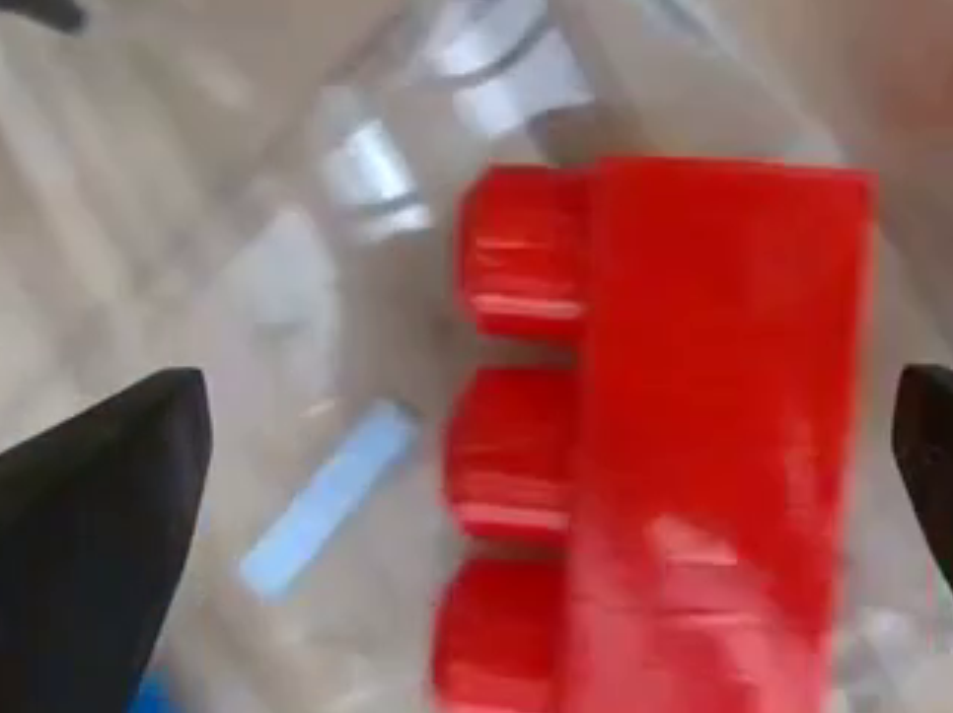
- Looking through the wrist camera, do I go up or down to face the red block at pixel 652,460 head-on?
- Down.
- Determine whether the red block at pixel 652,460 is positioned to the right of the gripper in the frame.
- Yep.
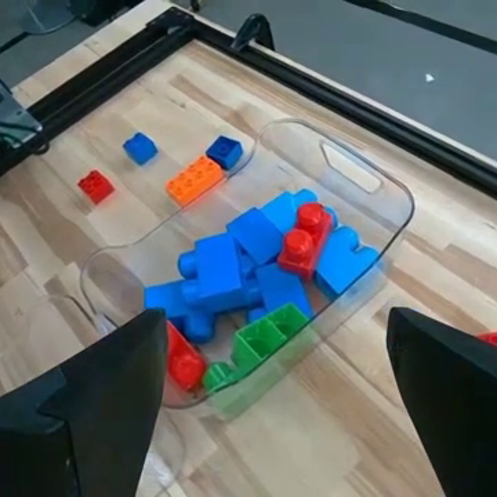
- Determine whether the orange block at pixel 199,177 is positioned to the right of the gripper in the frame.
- Nope.
